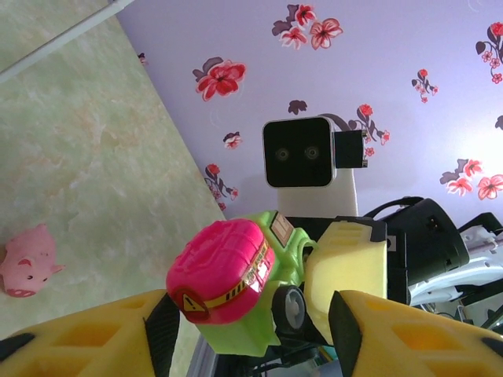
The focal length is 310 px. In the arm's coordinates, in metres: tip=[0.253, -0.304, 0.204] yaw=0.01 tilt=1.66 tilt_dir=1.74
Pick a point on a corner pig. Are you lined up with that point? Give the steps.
Corner pig: at (28, 265)
Where the gripper would land if lowered vertically: (255, 284)
Offset right in the picture ~ -0.023 m
Offset up in the picture ~ 0.097 m
Picture right, in the arm's axes = (cos(yaw), sin(yaw)) = (cos(0.01), sin(0.01)) = (1.000, 0.010)
Picture up, in the arm's axes = (-sin(yaw), cos(yaw)) = (-0.010, 1.000)
Move = offset right * picture right + offset up * picture up = -0.023 * (1.000, 0.010) + 0.097 * (-0.010, 1.000) = (-0.024, 0.097) m
New position = tip + move = (0.253, -0.304) + (-0.024, 0.097) = (0.229, -0.207) m
Distance to move = sqrt((-0.024)**2 + 0.097**2) = 0.100 m
Lined up (within 0.02 m)? 0.100 >= 0.02, so no
